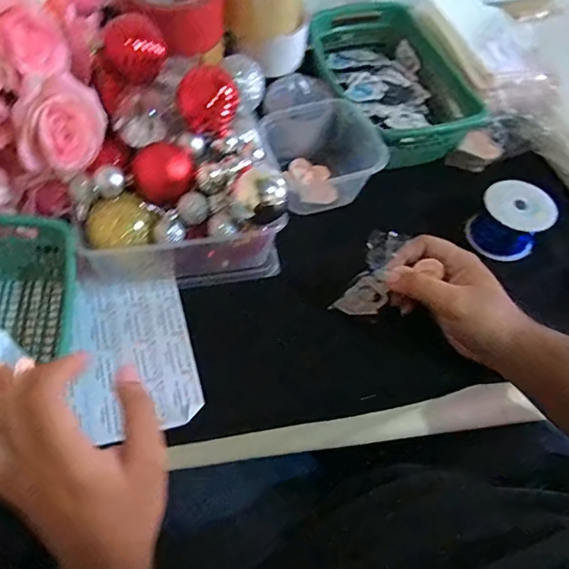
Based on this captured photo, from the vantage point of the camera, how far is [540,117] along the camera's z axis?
0.626 m

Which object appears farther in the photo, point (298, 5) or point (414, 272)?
point (298, 5)

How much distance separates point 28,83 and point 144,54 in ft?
0.344

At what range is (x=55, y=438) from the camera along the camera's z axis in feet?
0.824

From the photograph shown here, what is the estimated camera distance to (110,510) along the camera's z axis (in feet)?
0.846

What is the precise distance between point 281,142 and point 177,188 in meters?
0.205

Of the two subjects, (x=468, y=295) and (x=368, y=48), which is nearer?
(x=468, y=295)

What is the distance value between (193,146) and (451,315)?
28.1 centimetres

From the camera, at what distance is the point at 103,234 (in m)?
0.437

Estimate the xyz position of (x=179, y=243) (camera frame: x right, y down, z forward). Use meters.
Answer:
(-0.097, -0.036, 0.443)

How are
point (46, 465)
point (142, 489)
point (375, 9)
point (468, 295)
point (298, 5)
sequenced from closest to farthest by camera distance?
point (46, 465), point (142, 489), point (468, 295), point (298, 5), point (375, 9)

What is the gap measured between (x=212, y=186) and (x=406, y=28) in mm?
402

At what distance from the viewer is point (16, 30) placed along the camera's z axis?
0.385 meters

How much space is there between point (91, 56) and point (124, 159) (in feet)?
0.299

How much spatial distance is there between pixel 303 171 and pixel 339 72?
179 mm

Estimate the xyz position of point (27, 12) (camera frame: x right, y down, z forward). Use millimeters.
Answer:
(-208, -217, 389)

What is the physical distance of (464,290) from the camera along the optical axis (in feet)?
1.429

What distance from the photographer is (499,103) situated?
0.625 meters

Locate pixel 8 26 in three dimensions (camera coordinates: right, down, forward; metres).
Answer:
(-0.219, -0.203, 0.380)

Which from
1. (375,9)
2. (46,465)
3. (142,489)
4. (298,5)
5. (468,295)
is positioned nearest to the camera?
(46,465)

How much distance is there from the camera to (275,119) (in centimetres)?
58.8

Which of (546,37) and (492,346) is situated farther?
(546,37)

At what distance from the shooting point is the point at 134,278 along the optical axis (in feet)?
1.590
